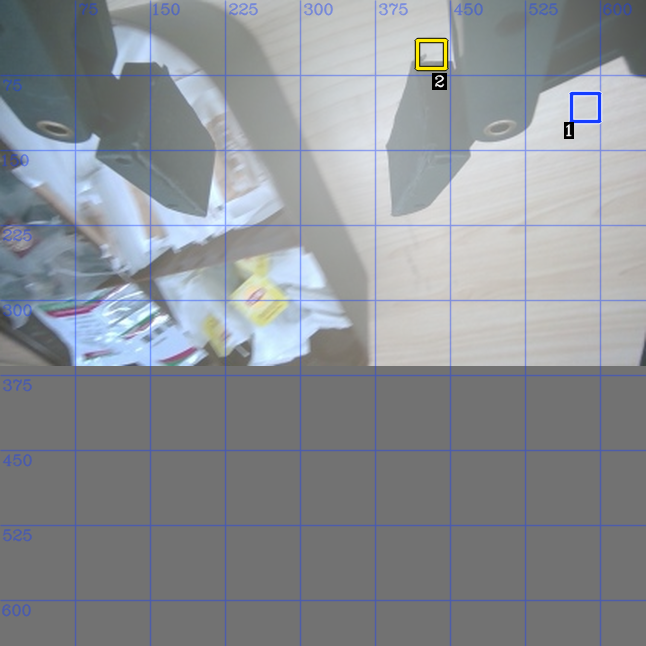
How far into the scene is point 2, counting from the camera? 16.2 centimetres
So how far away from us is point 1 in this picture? 16.9 centimetres
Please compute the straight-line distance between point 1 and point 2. 8.6 centimetres
